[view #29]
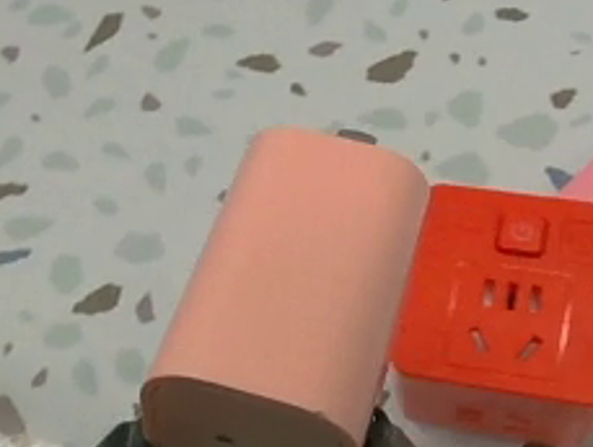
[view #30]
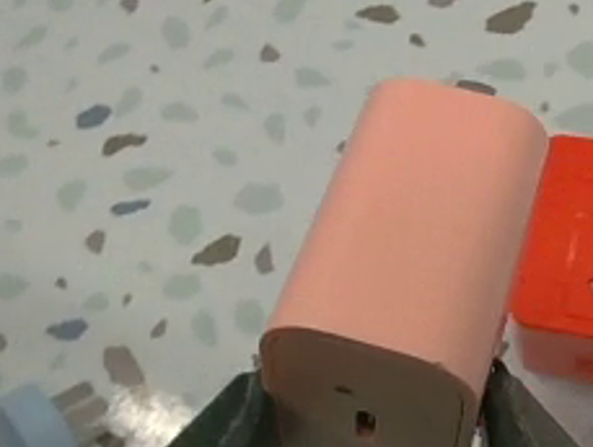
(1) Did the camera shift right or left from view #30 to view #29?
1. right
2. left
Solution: 1
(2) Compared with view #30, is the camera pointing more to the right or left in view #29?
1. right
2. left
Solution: 1
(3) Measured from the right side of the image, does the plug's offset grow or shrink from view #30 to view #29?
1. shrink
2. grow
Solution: 2
